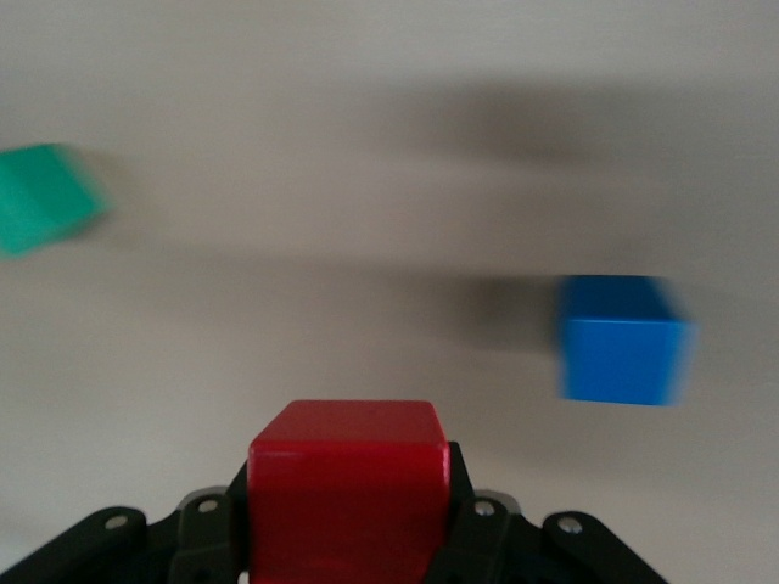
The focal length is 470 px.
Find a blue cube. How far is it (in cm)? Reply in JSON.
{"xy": [621, 338], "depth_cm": 21.8}
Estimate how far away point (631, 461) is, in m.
0.306
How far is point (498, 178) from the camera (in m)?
0.248
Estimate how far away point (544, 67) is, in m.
0.220
